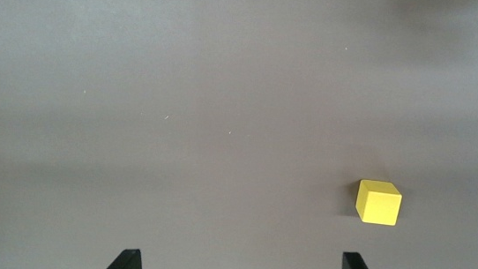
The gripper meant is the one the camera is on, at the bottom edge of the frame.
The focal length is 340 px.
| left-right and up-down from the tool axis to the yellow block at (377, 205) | right by 17.3cm, down by 7.7cm |
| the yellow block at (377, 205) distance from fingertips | 37.2cm |
